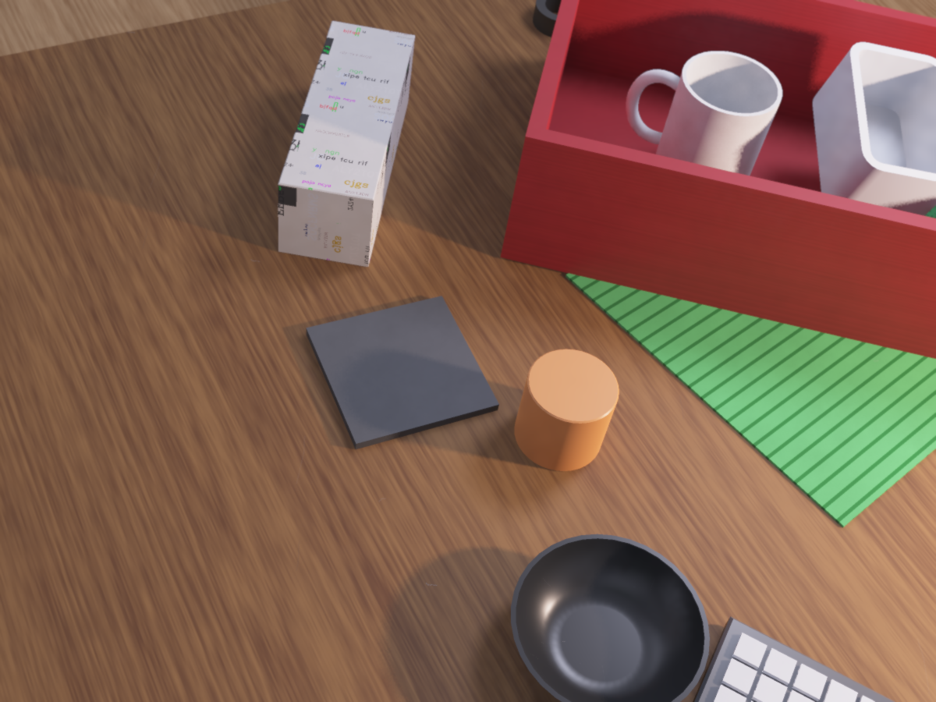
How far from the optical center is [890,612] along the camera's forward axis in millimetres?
746

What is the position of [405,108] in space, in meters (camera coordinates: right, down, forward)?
(-0.052, -0.204, 0.992)

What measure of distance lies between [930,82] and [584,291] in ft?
1.055

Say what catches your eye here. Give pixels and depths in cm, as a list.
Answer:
- cylinder (565, 409): 74.5 cm
- bin (890, 127): 95.4 cm

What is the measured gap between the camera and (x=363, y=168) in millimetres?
844

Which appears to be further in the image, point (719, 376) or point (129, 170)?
point (129, 170)

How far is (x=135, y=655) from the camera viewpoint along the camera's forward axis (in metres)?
0.668

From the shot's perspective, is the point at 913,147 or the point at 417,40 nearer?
the point at 913,147

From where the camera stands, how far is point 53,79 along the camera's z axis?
3.172 feet

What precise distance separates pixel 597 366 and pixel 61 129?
47.5 centimetres

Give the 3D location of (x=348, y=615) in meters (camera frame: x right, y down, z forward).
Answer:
(-0.071, 0.157, 0.700)

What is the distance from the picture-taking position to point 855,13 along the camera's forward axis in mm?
959

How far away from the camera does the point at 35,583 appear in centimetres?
68.8

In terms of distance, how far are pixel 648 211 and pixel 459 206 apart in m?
0.166

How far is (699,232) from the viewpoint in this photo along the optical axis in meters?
0.840

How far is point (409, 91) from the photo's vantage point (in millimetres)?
1013

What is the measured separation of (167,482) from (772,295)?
0.451 m

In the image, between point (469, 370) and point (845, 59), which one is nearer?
point (469, 370)
